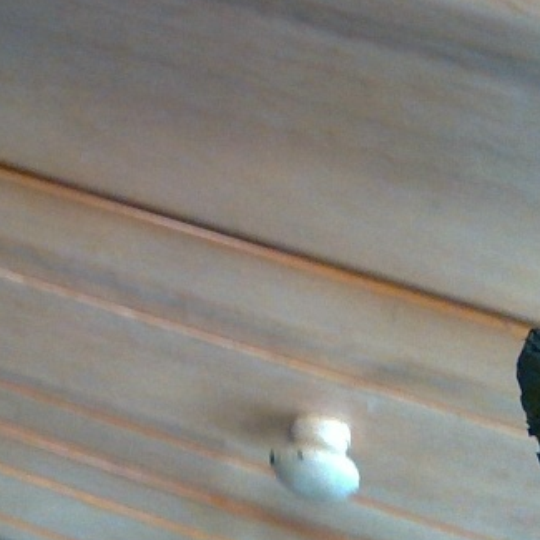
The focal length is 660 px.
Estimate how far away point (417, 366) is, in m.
0.166
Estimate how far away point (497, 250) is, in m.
0.135
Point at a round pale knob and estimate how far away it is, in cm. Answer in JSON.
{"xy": [316, 467], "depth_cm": 19.3}
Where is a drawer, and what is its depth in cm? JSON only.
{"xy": [178, 339], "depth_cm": 18.4}
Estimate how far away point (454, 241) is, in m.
0.137
